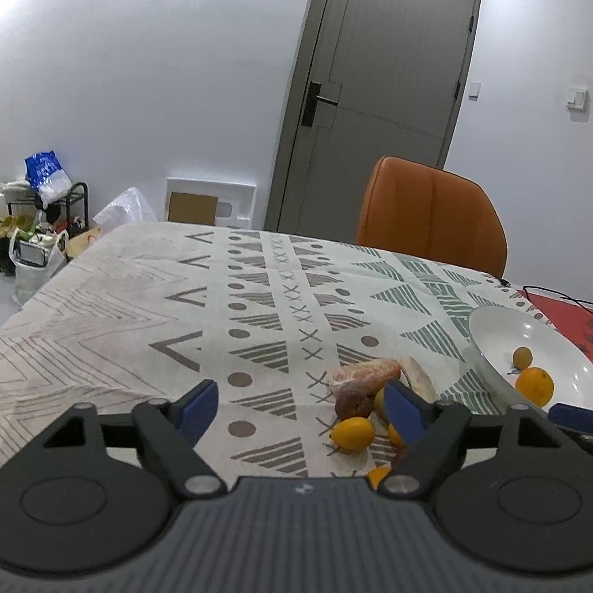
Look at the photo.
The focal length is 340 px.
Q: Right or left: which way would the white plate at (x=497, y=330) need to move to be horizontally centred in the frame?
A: left
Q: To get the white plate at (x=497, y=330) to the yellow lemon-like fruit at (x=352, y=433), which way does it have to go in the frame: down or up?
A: down
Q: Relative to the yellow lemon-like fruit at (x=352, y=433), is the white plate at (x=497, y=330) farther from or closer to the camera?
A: farther
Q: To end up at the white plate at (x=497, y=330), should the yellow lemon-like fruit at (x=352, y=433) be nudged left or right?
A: right
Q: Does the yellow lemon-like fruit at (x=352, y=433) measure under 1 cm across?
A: no
